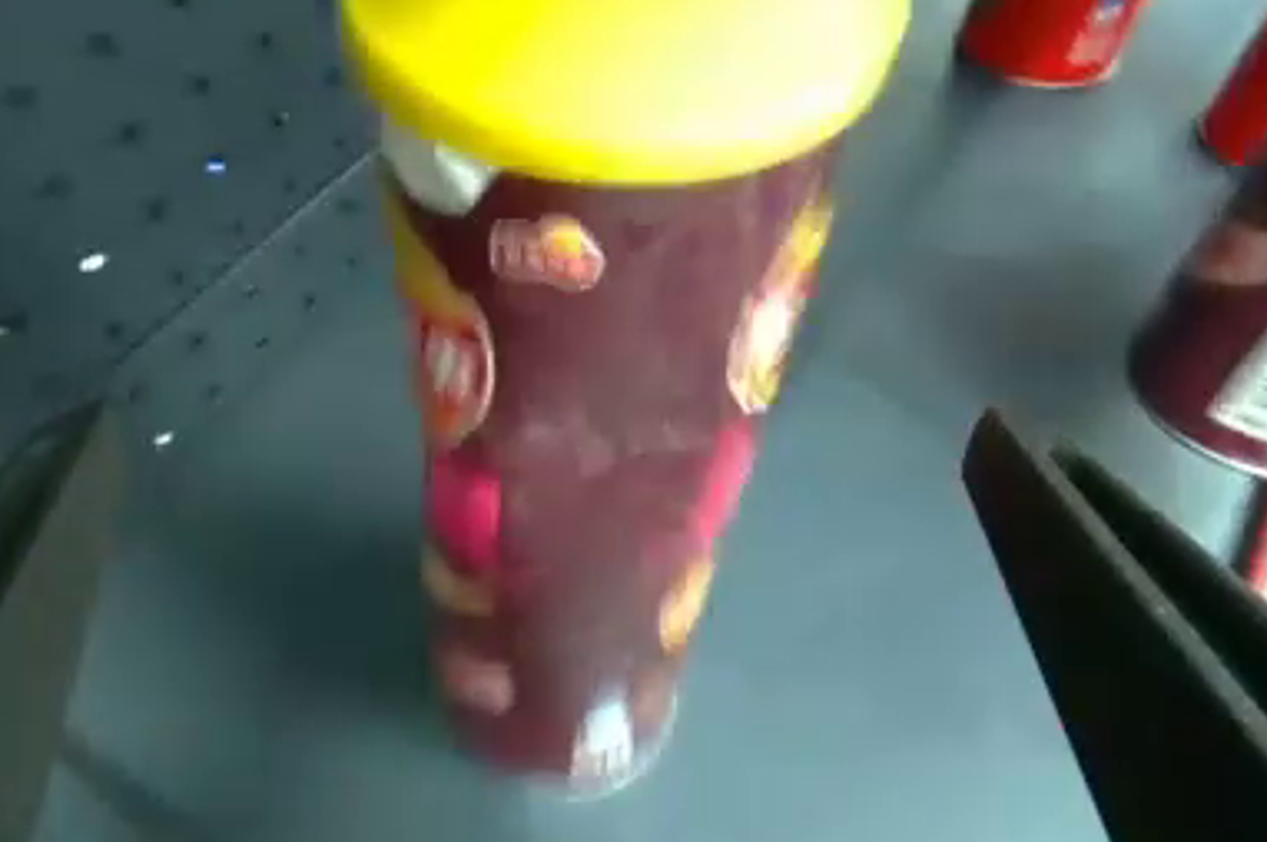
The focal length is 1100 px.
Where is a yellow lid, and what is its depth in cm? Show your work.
Pixel: (625, 28)
Edges: (346, 29), (903, 29)
Span in pixels = 903 - 346 = 557 px
True span: about 6.9 cm
Depth = focal length * true span / span in pixels = 1100 * 6.9 / 557 = 13.6 cm
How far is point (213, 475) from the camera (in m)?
0.359
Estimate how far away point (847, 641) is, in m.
0.313
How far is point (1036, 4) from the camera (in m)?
0.443
